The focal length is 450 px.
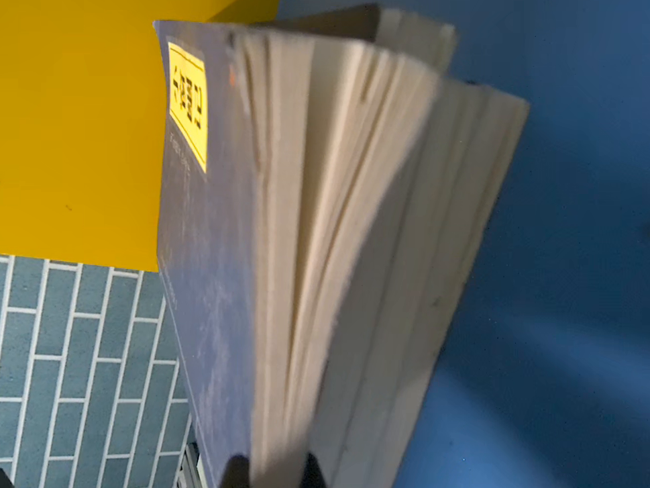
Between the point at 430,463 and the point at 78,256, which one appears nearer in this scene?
the point at 430,463

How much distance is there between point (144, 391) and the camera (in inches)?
26.52

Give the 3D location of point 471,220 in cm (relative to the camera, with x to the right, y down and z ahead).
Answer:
(3.2, -0.5, 10.8)

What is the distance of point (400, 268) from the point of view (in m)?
0.102

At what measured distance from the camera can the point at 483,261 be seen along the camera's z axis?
0.114m

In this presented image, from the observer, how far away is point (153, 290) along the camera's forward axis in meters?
0.633

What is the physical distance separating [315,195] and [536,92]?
0.061m

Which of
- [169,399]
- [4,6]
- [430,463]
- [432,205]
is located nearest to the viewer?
[432,205]

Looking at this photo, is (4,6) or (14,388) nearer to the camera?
(4,6)

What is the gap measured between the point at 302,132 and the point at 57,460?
0.756 metres

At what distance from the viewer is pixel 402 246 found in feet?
0.326

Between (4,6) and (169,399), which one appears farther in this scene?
(169,399)

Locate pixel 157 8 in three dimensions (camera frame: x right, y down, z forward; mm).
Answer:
(-87, -114, 219)

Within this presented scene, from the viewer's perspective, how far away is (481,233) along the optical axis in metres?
0.112

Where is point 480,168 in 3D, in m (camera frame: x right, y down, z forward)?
(0.033, -0.016, 0.104)

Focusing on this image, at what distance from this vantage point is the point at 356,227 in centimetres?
7.8

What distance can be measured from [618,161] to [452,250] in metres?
0.034

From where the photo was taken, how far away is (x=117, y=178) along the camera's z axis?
0.782 feet

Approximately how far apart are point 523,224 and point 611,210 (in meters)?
0.017

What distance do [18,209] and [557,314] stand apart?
24.2 centimetres

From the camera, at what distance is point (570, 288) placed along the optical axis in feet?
0.316

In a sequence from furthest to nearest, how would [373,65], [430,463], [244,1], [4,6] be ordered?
[244,1] > [4,6] > [430,463] > [373,65]

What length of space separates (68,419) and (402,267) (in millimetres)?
696
